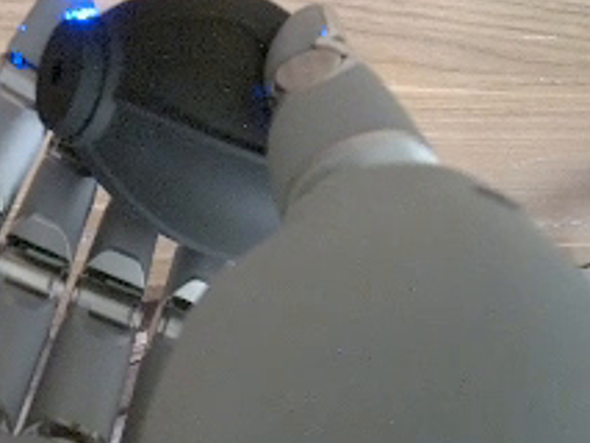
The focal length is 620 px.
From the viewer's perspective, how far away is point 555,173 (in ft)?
1.664

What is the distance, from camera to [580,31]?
0.297 metres

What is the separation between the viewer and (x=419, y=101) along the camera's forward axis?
1.093 ft

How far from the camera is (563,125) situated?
412mm
